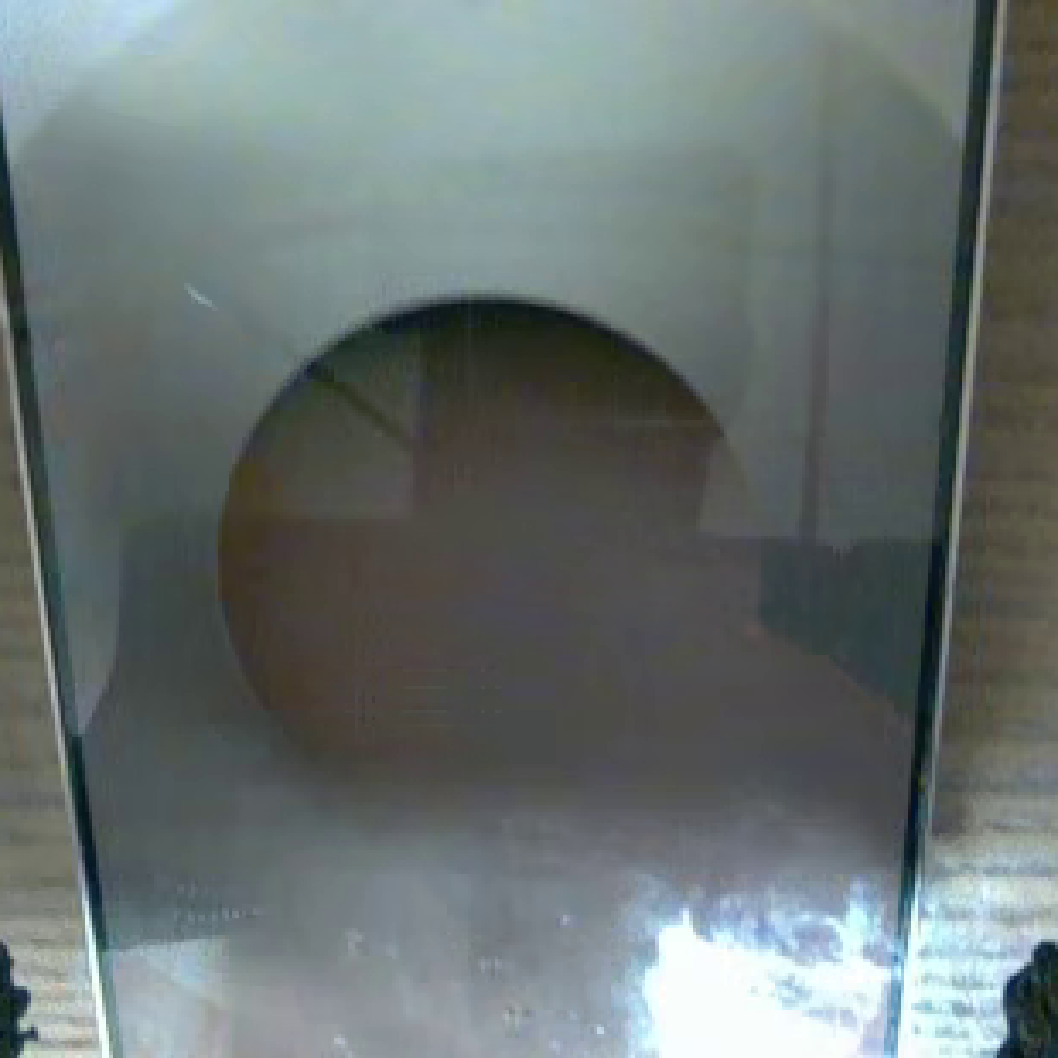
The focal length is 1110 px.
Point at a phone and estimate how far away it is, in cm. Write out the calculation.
Location: (489, 274)
Endpoints: (46, 614), (943, 614)
Size in pixels = 943 - 46 = 897 px
Actual size ≈ 8.5 cm
Depth = focal length * actual size / size in pixels = 1110 * 8.5 / 897 = 10.5 cm
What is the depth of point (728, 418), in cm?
9.9
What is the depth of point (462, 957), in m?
0.114
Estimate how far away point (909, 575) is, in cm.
10.3
